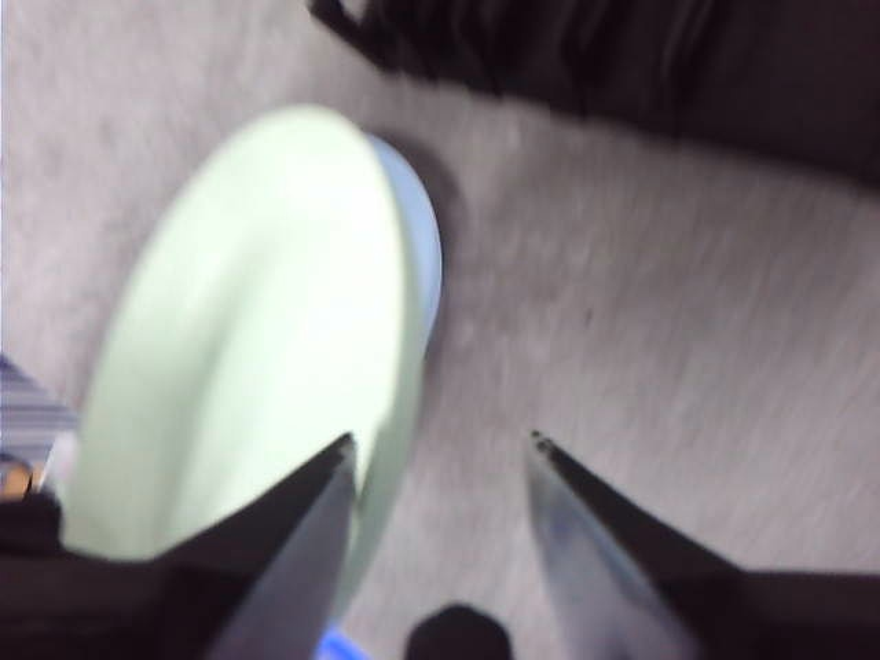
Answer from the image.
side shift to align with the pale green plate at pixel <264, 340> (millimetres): left: 74
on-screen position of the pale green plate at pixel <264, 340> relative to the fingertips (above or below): above
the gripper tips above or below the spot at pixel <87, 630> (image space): above
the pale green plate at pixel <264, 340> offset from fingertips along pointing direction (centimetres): 11.4
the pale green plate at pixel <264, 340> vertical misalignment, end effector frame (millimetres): down: 22
